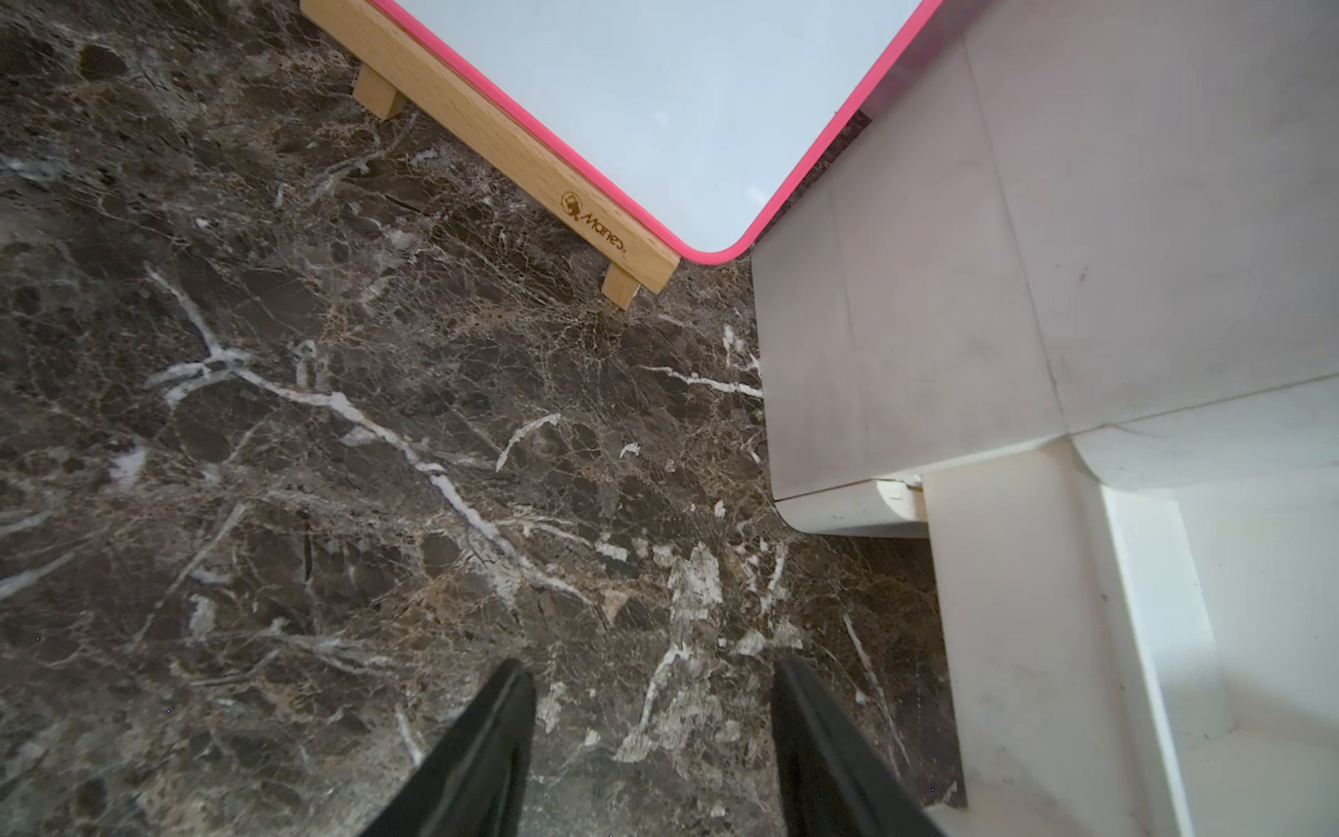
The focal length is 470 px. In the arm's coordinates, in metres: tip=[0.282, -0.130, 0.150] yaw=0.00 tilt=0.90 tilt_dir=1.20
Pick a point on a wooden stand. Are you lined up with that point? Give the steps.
Wooden stand: at (402, 71)
Going straight down, the gripper lands at: (528, 636)
Error right in the picture ≈ -0.085 m
Error up in the picture ≈ 0.218 m
Picture right, in the arm's axes = (cos(yaw), sin(yaw)) = (cos(0.00), sin(0.00)) = (1.000, 0.000)
Picture up, in the arm's axes = (-sin(yaw), cos(yaw)) = (0.000, 1.000)
Move = error right * picture right + error up * picture up = -0.085 * (1.000, 0.000) + 0.218 * (0.000, 1.000) = (-0.085, 0.218) m
New position = tip + move = (0.282, -0.130) + (-0.085, 0.218) = (0.197, 0.088) m
Distance to move = sqrt((-0.085)^2 + 0.218^2) = 0.234 m
Lined up (within 0.02 m)? 0.234 >= 0.02, so no
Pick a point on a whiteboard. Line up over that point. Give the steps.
Whiteboard: at (690, 100)
Going straight down, the gripper lands at: (528, 636)
Error right in the picture ≈ 0.031 m
Error up in the picture ≈ 0.204 m
Picture right, in the arm's axes = (cos(yaw), sin(yaw)) = (cos(0.00), sin(0.00)) = (1.000, 0.000)
Picture up, in the arm's axes = (-sin(yaw), cos(yaw)) = (0.000, 1.000)
Move = error right * picture right + error up * picture up = 0.031 * (1.000, 0.000) + 0.204 * (0.000, 1.000) = (0.031, 0.204) m
New position = tip + move = (0.282, -0.130) + (0.031, 0.204) = (0.313, 0.074) m
Distance to move = sqrt(0.031^2 + 0.204^2) = 0.206 m
Lined up before the move (within 0.02 m)? 0.206 >= 0.02, so no
